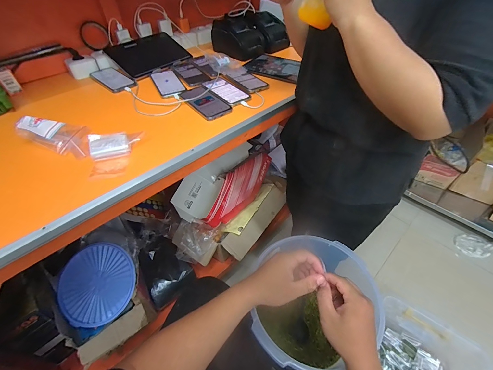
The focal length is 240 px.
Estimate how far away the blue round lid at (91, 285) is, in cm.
77.4
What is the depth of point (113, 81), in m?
0.753
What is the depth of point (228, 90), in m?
0.697
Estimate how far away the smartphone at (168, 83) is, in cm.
75.6
